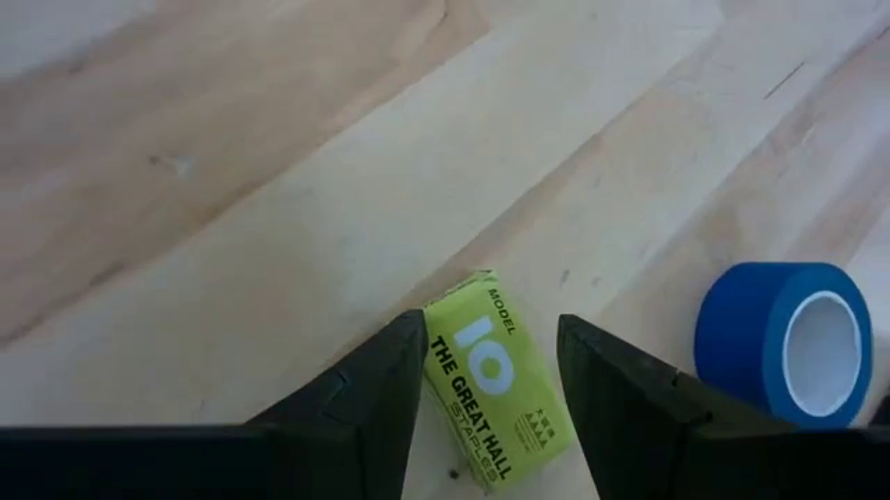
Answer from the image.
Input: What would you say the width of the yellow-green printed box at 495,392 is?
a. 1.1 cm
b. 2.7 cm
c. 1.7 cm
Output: b.
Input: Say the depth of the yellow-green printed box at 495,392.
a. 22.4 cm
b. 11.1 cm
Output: b.
